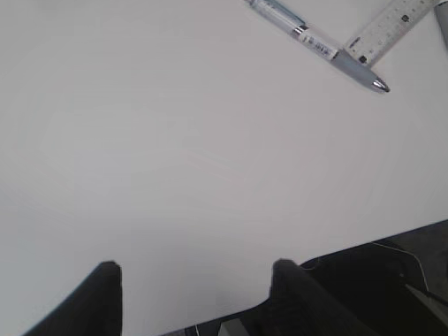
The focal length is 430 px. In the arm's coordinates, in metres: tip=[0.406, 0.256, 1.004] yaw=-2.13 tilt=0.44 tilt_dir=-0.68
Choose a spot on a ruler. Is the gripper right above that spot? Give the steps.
Ruler: at (399, 16)
Where the gripper would land: (175, 235)
Offset right in the image ≈ 0.189 m
Offset up in the image ≈ 0.188 m
Image right, in the arm's axes = (cos(yaw), sin(yaw)) = (cos(-2.13), sin(-2.13)) = (-0.531, -0.848)
Image up, in the arm's axes = (-sin(yaw), cos(yaw)) = (0.848, -0.531)
Move = offset right × image right + offset up × image up = 0.189 × (-0.531, -0.848) + 0.188 × (0.848, -0.531) = (0.059, -0.260) m
Target = tip + move = (0.406, 0.256) + (0.059, -0.260) = (0.465, -0.004) m
Distance to move = √(0.059² + (-0.260)²) = 0.267 m
Lined up (within 0.02 m)? 0.267 ≥ 0.02, so no
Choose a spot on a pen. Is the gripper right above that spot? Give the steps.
Pen: at (311, 40)
Where the gripper would land: (175, 235)
Offset right in the image ≈ 0.111 m
Offset up in the image ≈ 0.164 m
Image right, in the arm's axes = (cos(yaw), sin(yaw)) = (cos(-2.13), sin(-2.13)) = (-0.531, -0.848)
Image up, in the arm's axes = (-sin(yaw), cos(yaw)) = (0.848, -0.531)
Move = offset right × image right + offset up × image up = 0.111 × (-0.531, -0.848) + 0.164 × (0.848, -0.531) = (0.080, -0.181) m
Target = tip + move = (0.406, 0.256) + (0.080, -0.181) = (0.486, 0.075) m
Distance to move = √(0.080² + (-0.181)²) = 0.198 m
Lined up (within 0.02 m)? 0.198 ≥ 0.02, so no
